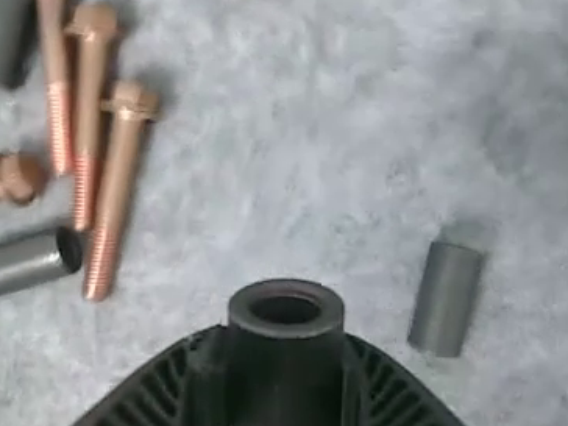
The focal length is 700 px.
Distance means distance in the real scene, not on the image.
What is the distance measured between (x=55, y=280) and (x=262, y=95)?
96mm

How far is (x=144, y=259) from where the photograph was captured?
0.252 metres

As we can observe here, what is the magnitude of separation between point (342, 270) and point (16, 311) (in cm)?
12.1

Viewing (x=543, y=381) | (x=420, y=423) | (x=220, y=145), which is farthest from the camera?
(x=220, y=145)

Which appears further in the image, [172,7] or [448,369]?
[172,7]

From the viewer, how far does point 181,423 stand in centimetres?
10.6

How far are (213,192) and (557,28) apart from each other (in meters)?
0.126

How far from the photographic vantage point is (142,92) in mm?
238

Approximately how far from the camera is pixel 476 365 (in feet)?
0.742

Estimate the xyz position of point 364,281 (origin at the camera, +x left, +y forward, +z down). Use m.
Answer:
(-0.027, 0.235, 0.023)

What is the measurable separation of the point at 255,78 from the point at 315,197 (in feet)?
0.151

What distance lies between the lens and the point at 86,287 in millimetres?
248

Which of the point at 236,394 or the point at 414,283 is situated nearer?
the point at 236,394

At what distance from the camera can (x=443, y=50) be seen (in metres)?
0.231

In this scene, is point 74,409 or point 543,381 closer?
point 543,381

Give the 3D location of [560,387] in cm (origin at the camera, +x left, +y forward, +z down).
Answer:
(-8.9, 22.0, 5.6)

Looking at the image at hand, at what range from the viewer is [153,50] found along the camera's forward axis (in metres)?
0.252

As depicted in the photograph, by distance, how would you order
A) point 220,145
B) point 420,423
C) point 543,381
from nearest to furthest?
point 420,423 < point 543,381 < point 220,145

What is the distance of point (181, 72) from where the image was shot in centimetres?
24.9

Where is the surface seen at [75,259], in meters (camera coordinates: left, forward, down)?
(0.072, 0.250, 0.016)

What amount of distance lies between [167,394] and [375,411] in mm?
33

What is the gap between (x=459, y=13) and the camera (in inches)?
9.04

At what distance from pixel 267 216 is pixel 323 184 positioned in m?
0.022
